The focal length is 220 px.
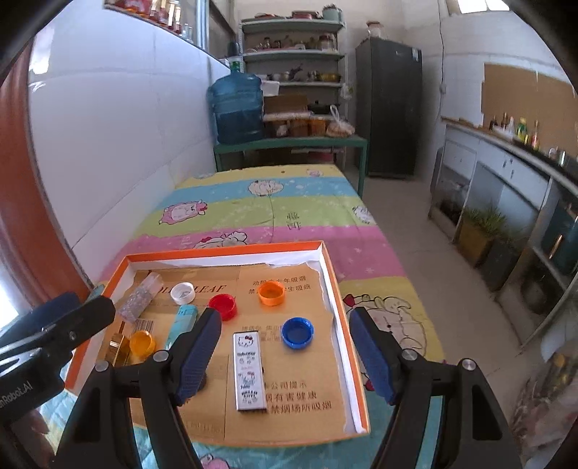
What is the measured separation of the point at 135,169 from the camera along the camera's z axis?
0.416 metres

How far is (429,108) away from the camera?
1.576 m

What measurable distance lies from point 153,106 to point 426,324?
77.2 centimetres

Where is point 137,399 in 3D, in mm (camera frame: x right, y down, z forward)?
(-152, 150, 148)

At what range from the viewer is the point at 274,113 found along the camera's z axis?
1054 mm

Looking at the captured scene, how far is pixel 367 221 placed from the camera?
1.277ft

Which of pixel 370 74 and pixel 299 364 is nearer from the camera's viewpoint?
pixel 299 364

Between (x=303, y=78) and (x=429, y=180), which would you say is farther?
(x=429, y=180)

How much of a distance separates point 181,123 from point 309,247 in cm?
71.3

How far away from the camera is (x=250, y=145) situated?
1047mm

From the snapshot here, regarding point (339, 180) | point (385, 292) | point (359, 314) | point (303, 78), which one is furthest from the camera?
point (303, 78)

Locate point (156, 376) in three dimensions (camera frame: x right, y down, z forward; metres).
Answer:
(-0.047, 0.045, 0.061)

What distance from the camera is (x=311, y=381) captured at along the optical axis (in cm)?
17.6

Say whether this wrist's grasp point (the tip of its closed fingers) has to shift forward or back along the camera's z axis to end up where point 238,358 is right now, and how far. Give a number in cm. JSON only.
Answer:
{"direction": "forward", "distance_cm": 5.4}

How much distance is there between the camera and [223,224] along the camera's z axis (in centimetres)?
39.9

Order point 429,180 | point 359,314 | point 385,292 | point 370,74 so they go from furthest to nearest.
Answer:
1. point 429,180
2. point 370,74
3. point 385,292
4. point 359,314

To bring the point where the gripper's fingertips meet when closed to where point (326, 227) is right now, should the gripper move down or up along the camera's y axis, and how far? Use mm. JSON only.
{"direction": "up", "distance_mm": 80}

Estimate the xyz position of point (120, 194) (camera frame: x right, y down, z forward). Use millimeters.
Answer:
(-360, -125, 368)

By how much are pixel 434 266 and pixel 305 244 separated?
1076mm

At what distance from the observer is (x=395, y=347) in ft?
0.255

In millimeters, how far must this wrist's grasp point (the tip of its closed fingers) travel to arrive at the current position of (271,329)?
101

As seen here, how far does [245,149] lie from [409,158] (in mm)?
1776

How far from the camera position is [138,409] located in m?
0.139

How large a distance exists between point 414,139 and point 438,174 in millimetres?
846

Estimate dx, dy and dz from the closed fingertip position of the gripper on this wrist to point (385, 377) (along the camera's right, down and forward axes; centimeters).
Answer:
(3.6, 1.0, -6.2)

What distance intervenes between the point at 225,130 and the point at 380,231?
1044mm

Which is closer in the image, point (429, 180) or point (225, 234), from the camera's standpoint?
point (225, 234)
